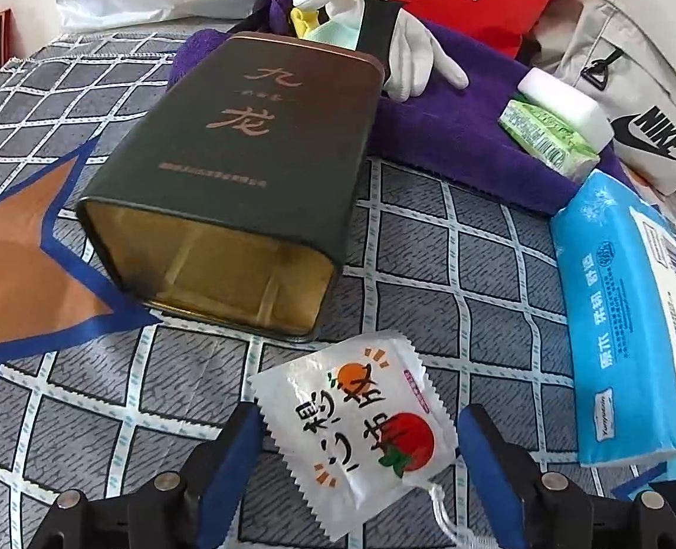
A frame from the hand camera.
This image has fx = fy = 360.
- the depth at pixel (111, 403)?
a) 22.7 cm b) 15.5 cm c) 7.2 cm d) 10.5 cm
- d)
- What's the range from the camera to pixel (218, 52)?
a) 22.6 cm b) 12.8 cm
- b)
- Please tell me the depth of pixel (300, 13) as seen from the camera.
a) 11.7 cm b) 22.3 cm c) 3.2 cm d) 6.2 cm
- b)
- Which is farther from the spot the photo was taken from, pixel (528, 299) or pixel (134, 55)?
a) pixel (134, 55) b) pixel (528, 299)
- a)
